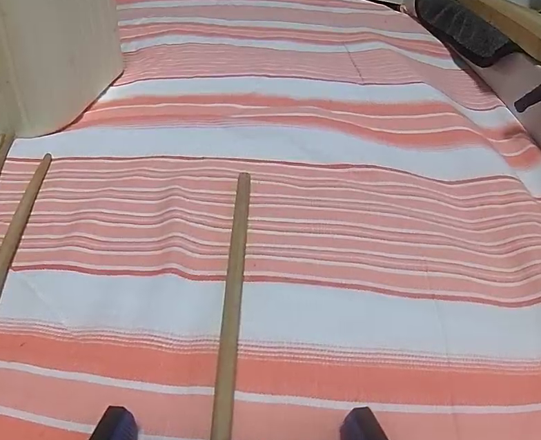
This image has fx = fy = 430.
How much distance separates the camera from the bamboo chopstick at x=235, y=293? Use inches. Just the number.
5.8

Guess how far the cream utensil holder at x=38, y=32 is from the lens. Use inches. Just the number.
7.9

Is the spot at x=105, y=253 nearer to the camera than the spot at x=109, y=356, or the other way round?
spot at x=109, y=356

distance from camera to the spot at x=464, y=329? Use inches. Just the number.
5.5

